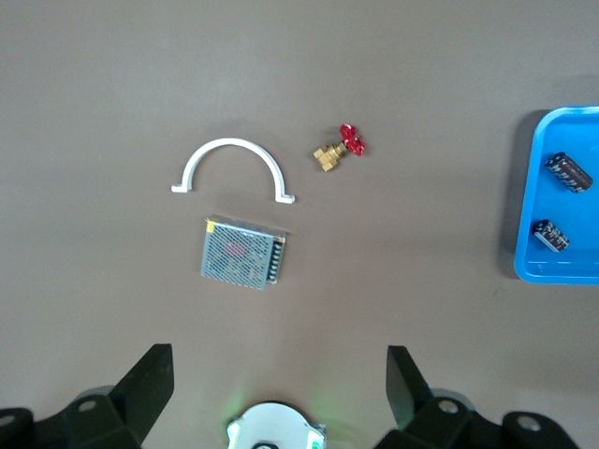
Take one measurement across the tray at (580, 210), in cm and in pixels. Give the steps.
Physical size ~ 26.4 cm
Edge pixels: (556, 108), (556, 283)
Size in the image = 283 - 108 = 175 px
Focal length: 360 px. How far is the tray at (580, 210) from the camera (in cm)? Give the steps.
Depth = focal length * physical size / size in the image = 360 * 26.4 / 175 = 54.3 cm
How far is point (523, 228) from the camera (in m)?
0.541
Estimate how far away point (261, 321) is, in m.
0.664
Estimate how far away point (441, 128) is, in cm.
54.4
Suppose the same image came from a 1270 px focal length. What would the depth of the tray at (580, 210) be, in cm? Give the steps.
Depth = focal length * physical size / size in the image = 1270 * 26.4 / 175 = 191.6 cm
